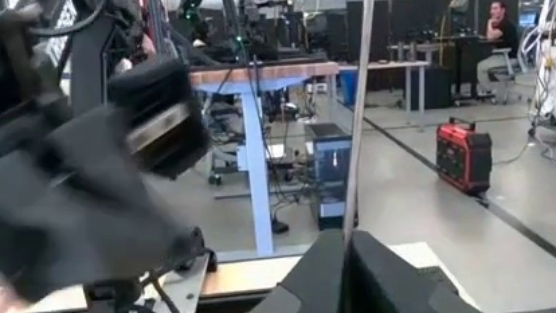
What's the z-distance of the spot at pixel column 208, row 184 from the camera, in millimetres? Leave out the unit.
3508

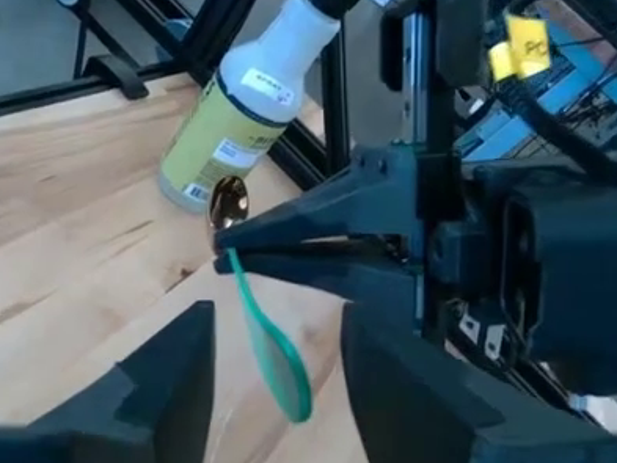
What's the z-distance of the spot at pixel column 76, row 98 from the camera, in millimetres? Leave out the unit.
422

